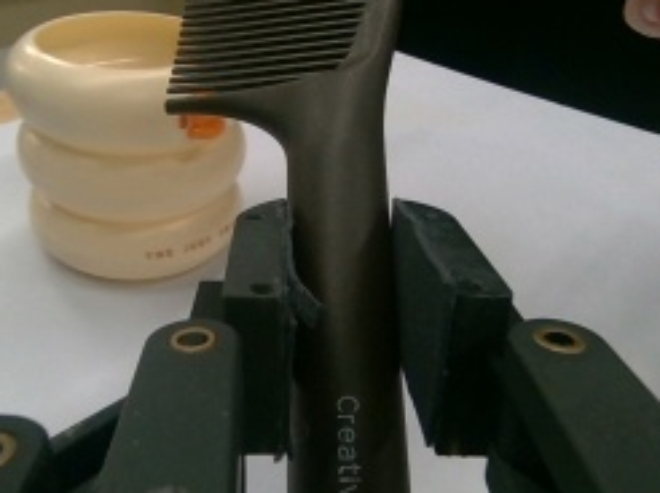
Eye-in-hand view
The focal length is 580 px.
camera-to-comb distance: 0.098 m
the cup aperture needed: 0.096 m
